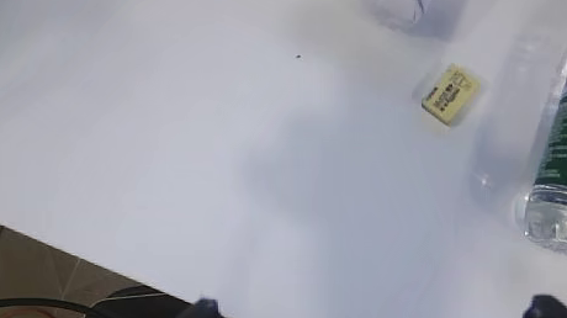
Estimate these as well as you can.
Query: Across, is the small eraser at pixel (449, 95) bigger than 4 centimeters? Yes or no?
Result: no
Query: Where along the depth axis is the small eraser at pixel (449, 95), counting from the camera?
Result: approx. 37.2 centimeters
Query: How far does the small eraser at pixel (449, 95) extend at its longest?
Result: approx. 3.3 centimeters
